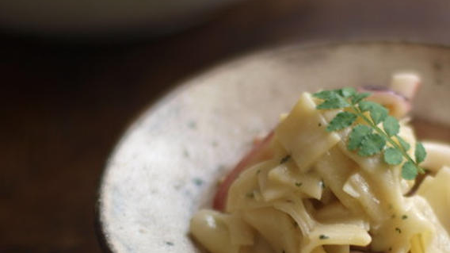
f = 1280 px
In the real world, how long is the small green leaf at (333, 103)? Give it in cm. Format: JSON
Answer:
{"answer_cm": 1.0}
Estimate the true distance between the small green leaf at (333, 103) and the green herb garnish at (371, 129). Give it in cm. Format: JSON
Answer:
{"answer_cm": 1.6}
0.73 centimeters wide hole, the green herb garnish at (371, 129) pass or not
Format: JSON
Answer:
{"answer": false}
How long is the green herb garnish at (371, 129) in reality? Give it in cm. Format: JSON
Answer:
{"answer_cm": 4.3}
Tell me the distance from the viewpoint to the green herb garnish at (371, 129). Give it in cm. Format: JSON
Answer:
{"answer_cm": 42.1}
